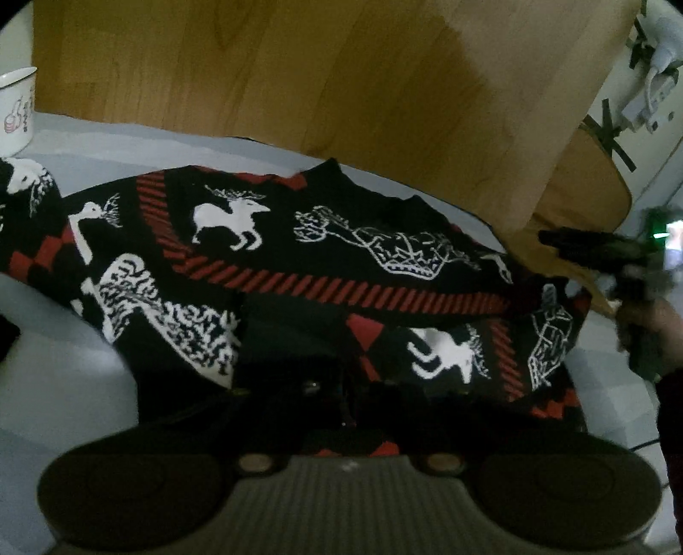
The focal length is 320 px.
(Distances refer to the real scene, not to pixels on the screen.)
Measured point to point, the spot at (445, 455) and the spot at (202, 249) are 18.2 cm apart.
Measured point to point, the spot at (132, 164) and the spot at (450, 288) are 32.0 cm apart.
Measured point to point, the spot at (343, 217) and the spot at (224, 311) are 13.8 cm apart.
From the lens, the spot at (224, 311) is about 16.7 cm away.
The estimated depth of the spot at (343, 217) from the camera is 26.4 cm.
